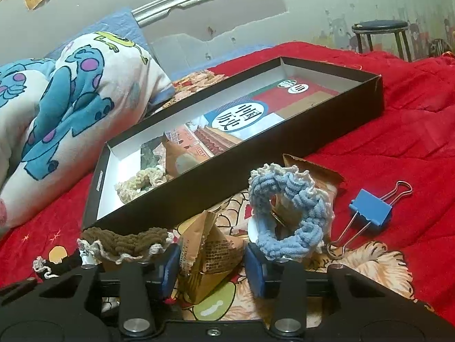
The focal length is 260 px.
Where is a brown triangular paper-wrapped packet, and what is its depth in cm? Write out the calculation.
Position in the image: (210, 254)
Opposite edges: (179, 281), (224, 234)
Apparent size = √((224 - 179)² + (281 - 234)²) = 65 px
Actual size ≈ 3.4 cm
Distance = focal length · actual size / apparent size = 260 · 3.4 / 65 = 13.6 cm
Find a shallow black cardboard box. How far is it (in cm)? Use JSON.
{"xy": [221, 176], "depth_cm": 20.6}
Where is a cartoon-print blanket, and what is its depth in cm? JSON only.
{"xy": [26, 128], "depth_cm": 38.6}
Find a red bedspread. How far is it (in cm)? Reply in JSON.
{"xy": [430, 139], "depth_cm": 16.0}
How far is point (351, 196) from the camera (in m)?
0.161
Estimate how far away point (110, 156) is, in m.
0.362
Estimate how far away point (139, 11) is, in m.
0.927
